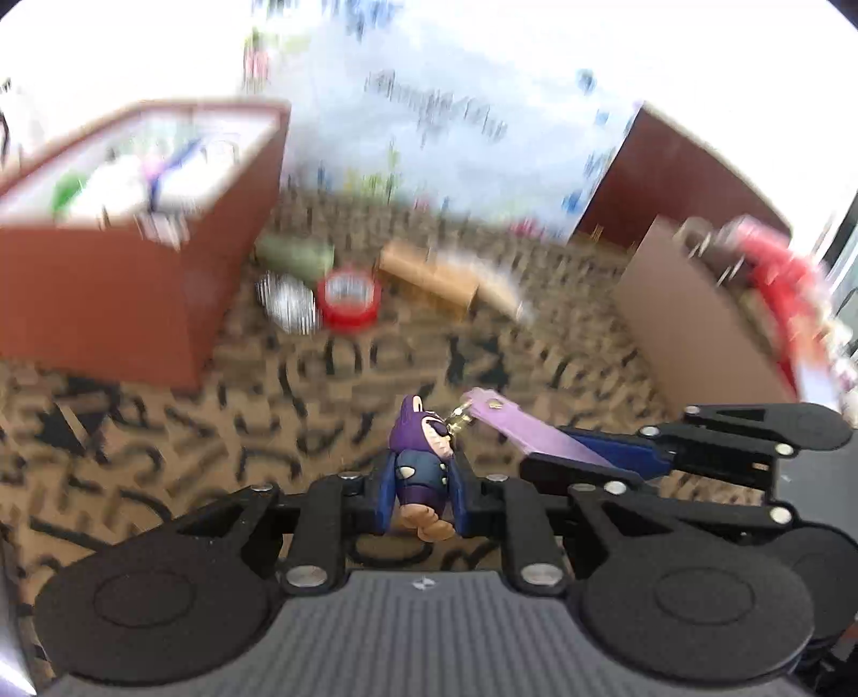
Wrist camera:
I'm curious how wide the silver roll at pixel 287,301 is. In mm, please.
Best guess: 34 millimeters.
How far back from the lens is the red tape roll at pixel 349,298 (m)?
Depth: 0.279 meters.
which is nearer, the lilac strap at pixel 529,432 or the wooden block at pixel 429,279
The lilac strap, it seems.
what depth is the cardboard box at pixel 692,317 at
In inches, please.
Approximately 12.2 inches.
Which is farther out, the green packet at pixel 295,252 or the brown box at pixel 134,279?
The green packet is more distant.
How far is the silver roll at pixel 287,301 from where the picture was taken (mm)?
268 millimeters.
